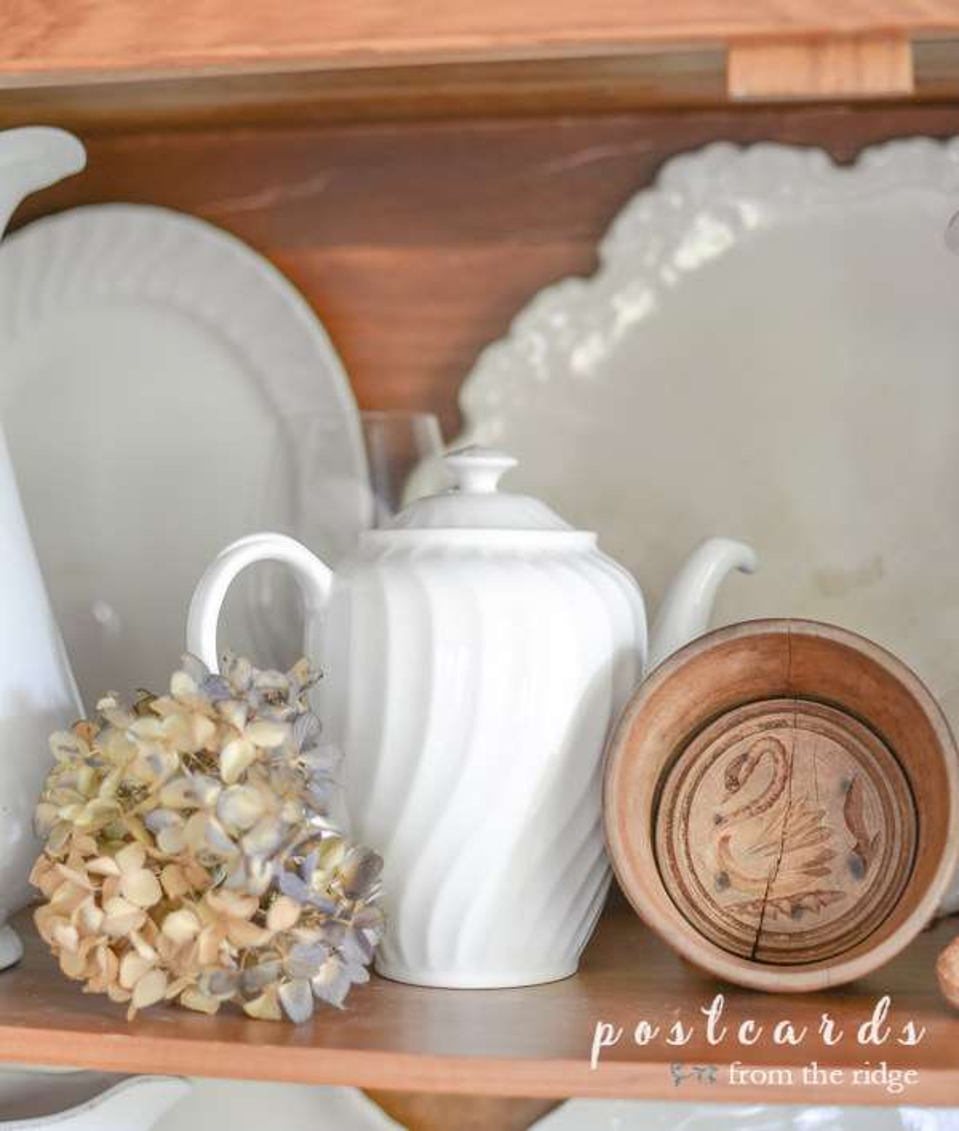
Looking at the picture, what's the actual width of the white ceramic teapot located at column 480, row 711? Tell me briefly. Maybe 19.1 centimetres.
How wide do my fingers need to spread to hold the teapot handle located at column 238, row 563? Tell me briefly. I'd say 5.1 centimetres.
